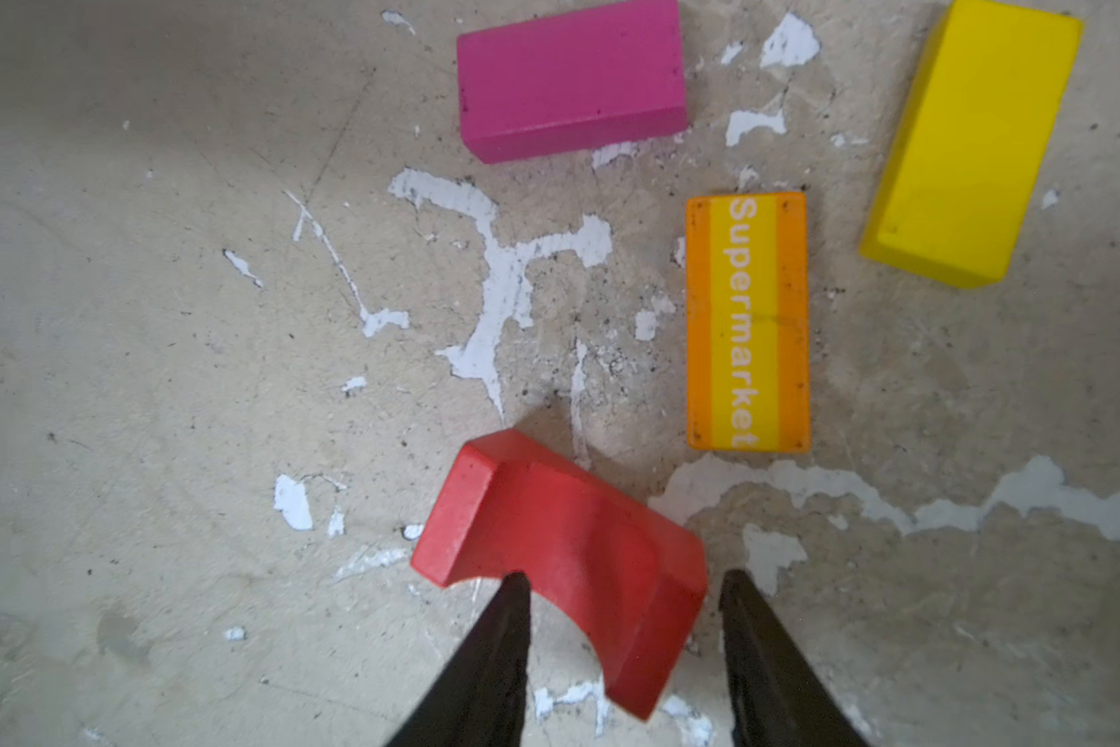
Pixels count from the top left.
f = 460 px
What distance separates the yellow bar at [957, 185] from the camera?
Answer:
Maybe 10.3 centimeters.
how long is the pink block at [572, 81] actually, not in the image
Answer:
5.9 centimeters end to end.
